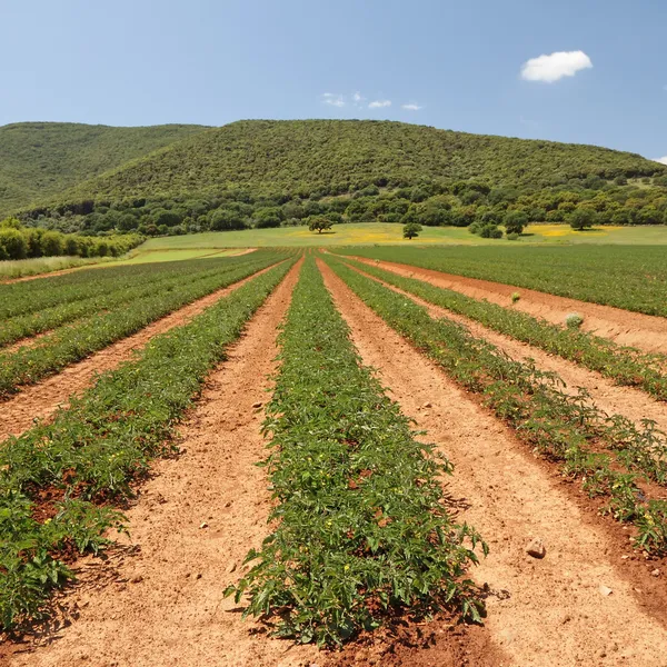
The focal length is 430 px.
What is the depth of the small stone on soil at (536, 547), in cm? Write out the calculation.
Edge pixels: (536, 538), (536, 558)
Actual span ≈ 21.0 cm
Apparent span = 558 - 538 = 20 px
Depth = focal length * actual span / apparent span = 430 * 21.0 / 20 = 451.5 cm
